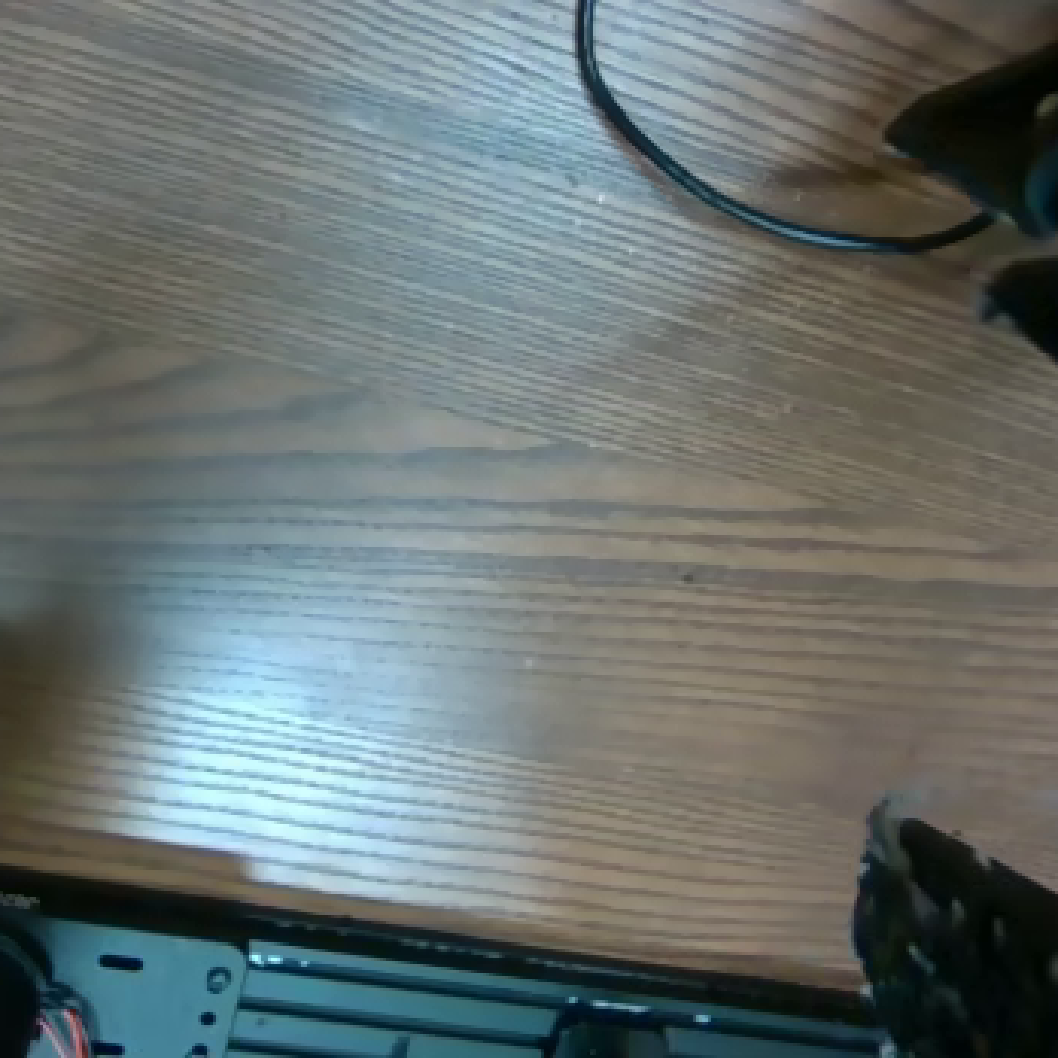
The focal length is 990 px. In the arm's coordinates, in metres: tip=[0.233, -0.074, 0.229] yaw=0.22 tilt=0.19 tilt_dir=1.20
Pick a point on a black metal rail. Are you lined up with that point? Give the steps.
Black metal rail: pixel (418, 983)
Going straight down, the gripper lands at: (308, 400)
Error right in the picture ≈ 0.038 m
Error up in the picture ≈ -0.224 m
Picture right, in the arm's axes = (cos(yaw), sin(yaw)) = (cos(0.22), sin(0.22)) = (0.976, 0.218)
Picture up, in the arm's axes = (-sin(yaw), cos(yaw)) = (-0.218, 0.976)
Move = error right · picture right + error up · picture up = 0.038 · (0.976, 0.218) + (-0.224) · (-0.218, 0.976) = (0.086, -0.210) m
Target = tip + move = (0.233, -0.074) + (0.086, -0.210) = (0.319, -0.284) m
Distance to move = √(0.086² + (-0.210)²) = 0.227 m
Lined up (within 0.02 m)? 0.227 ≥ 0.02, so no
